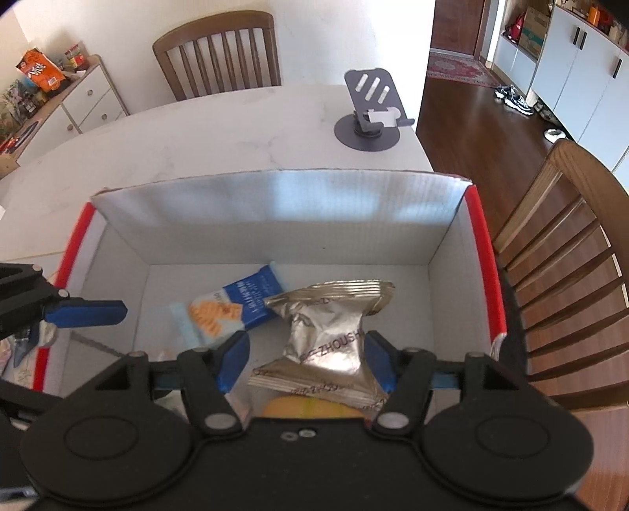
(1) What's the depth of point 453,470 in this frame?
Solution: The depth is 40 millimetres.
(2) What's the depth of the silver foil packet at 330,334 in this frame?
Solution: The depth is 174 millimetres.
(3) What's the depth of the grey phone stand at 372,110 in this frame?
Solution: The depth is 253 millimetres.
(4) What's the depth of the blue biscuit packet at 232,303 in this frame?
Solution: The depth is 204 millimetres.
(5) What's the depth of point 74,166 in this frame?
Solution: The depth is 366 millimetres.
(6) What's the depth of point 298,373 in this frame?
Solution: The depth is 173 millimetres.
